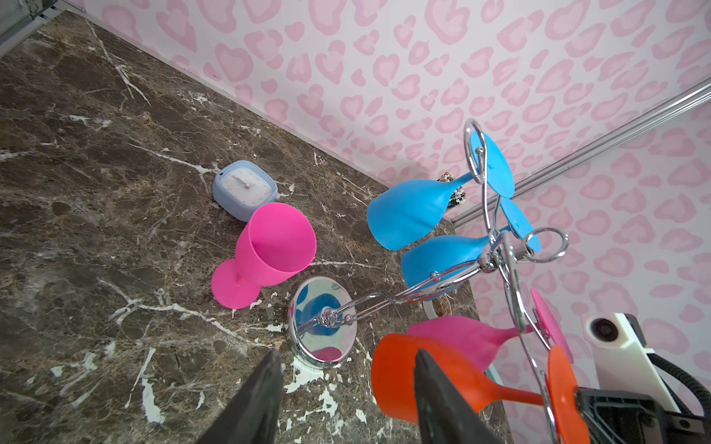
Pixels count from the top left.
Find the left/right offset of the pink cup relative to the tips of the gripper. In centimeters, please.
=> 9 cm to the left
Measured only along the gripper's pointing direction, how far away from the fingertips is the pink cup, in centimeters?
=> 22 cm
